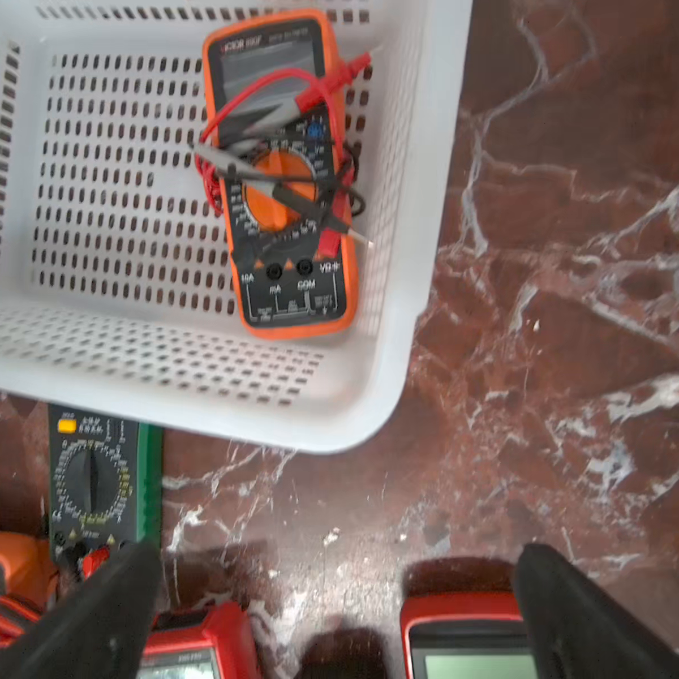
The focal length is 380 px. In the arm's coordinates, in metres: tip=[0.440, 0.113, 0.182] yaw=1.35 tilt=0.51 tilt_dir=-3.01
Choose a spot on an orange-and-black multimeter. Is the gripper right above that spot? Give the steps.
Orange-and-black multimeter: pixel (295, 279)
Where the gripper would land: (381, 422)
Error right in the picture ~ -0.049 m
Error up in the picture ~ 0.087 m
Picture right, in the arm's axes = (cos(yaw), sin(yaw)) = (cos(1.35), sin(1.35)) = (0.219, 0.976)
Picture up, in the arm's axes = (-sin(yaw), cos(yaw)) = (-0.976, 0.219)
Move = error right * picture right + error up * picture up = -0.049 * (0.219, 0.976) + 0.087 * (-0.976, 0.219) = (-0.096, -0.029) m
Goal = tip + move = (0.440, 0.113) + (-0.096, -0.029) = (0.344, 0.084) m
Length of the move = sqrt((-0.096)**2 + (-0.029)**2) = 0.100 m
Lined up (within 0.02 m)? 0.100 >= 0.02, so no
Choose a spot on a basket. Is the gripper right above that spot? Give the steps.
Basket: pixel (16, 256)
Where the gripper would land: (381, 422)
Error right in the picture ~ -0.288 m
Error up in the picture ~ 0.114 m
Picture right, in the arm's axes = (cos(yaw), sin(yaw)) = (cos(1.35), sin(1.35)) = (0.219, 0.976)
Picture up, in the arm's axes = (-sin(yaw), cos(yaw)) = (-0.976, 0.219)
Move = error right * picture right + error up * picture up = -0.288 * (0.219, 0.976) + 0.114 * (-0.976, 0.219) = (-0.174, -0.256) m
Goal = tip + move = (0.440, 0.113) + (-0.174, -0.256) = (0.266, -0.143) m
Length of the move = sqrt((-0.174)**2 + (-0.256)**2) = 0.310 m
Lined up (within 0.02 m)? 0.310 >= 0.02, so no
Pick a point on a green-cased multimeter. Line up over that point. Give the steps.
Green-cased multimeter: pixel (103, 451)
Where the gripper would land: (381, 422)
Error right in the picture ~ -0.196 m
Error up in the picture ~ -0.022 m
Picture right, in the arm's axes = (cos(yaw), sin(yaw)) = (cos(1.35), sin(1.35)) = (0.219, 0.976)
Picture up, in the arm's axes = (-sin(yaw), cos(yaw)) = (-0.976, 0.219)
Move = error right * picture right + error up * picture up = -0.196 * (0.219, 0.976) + (-0.022) * (-0.976, 0.219) = (-0.021, -0.196) m
Goal = tip + move = (0.440, 0.113) + (-0.021, -0.196) = (0.419, -0.083) m
Length of the move = sqrt((-0.021)**2 + (-0.196)**2) = 0.197 m
Lined up already (within 0.02 m)? 0.197 >= 0.02, so no
